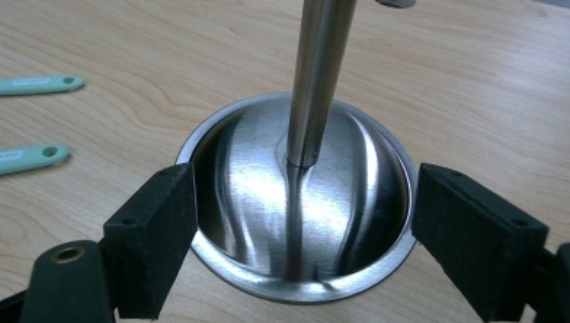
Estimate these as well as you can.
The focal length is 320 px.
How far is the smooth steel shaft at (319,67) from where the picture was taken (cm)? Around 12.5 centimeters.
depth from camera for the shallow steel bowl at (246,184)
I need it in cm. Around 17.5 centimeters.
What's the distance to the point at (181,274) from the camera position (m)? Around 0.149 meters.
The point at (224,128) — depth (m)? Around 0.204 meters.
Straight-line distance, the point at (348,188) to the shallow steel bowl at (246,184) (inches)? Around 2.2 inches.
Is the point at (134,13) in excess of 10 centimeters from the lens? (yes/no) Yes.
